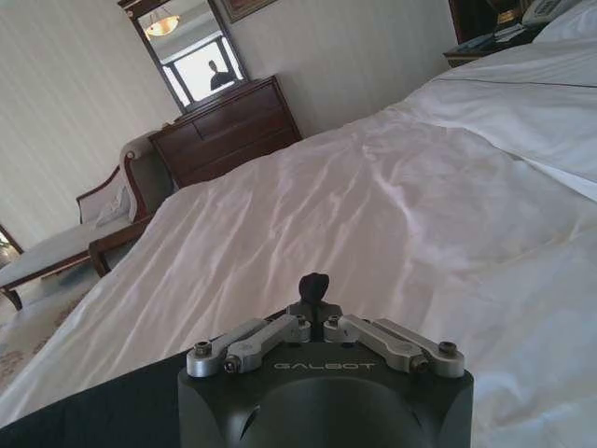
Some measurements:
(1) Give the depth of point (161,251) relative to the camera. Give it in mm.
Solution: Estimated at 1074 millimeters.
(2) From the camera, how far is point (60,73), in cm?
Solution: Its depth is about 321.9 centimeters.
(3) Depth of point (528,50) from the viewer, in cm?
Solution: Looks like 110.0 centimeters.
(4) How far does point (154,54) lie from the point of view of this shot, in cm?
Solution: The depth is 312.0 centimeters.
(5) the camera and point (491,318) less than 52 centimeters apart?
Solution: yes
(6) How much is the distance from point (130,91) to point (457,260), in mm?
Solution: Looks like 3505 millimeters.
